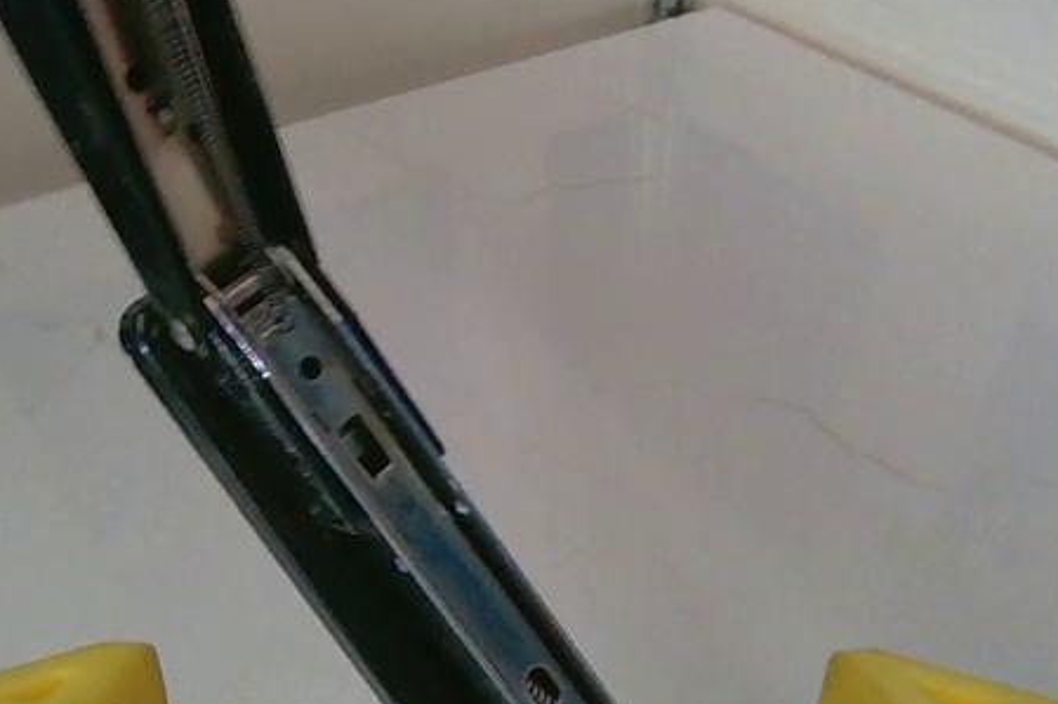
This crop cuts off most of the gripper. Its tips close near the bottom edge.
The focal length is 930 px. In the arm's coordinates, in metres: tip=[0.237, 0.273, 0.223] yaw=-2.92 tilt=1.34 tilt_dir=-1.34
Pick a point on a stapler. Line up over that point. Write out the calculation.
Stapler: at (413, 549)
Where the gripper would land: below the picture
Offset right in the picture ≈ -0.014 m
Offset up in the picture ≈ 0.044 m
Picture right, in the arm's axes = (cos(yaw), sin(yaw)) = (cos(-2.92), sin(-2.92)) = (-0.976, -0.220)
Picture up, in the arm's axes = (-sin(yaw), cos(yaw)) = (0.220, -0.976)
Move = offset right × picture right + offset up × picture up = -0.014 × (-0.976, -0.220) + 0.044 × (0.220, -0.976) = (0.023, -0.040) m
Goal = tip + move = (0.237, 0.273) + (0.023, -0.040) = (0.260, 0.233) m
Length of the move = √(0.023² + (-0.040)²) = 0.046 m
Lined up before moving (within 0.02 m)? 0.046 ≥ 0.02, so no
